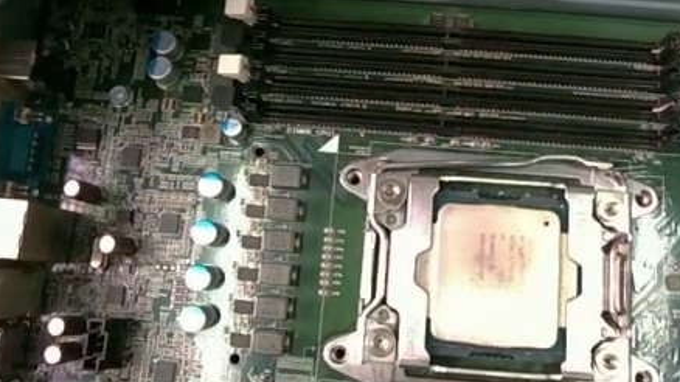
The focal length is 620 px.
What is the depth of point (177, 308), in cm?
19.4
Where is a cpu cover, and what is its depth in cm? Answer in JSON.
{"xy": [499, 176], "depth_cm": 19.7}
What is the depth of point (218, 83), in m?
0.199
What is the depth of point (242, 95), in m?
0.195
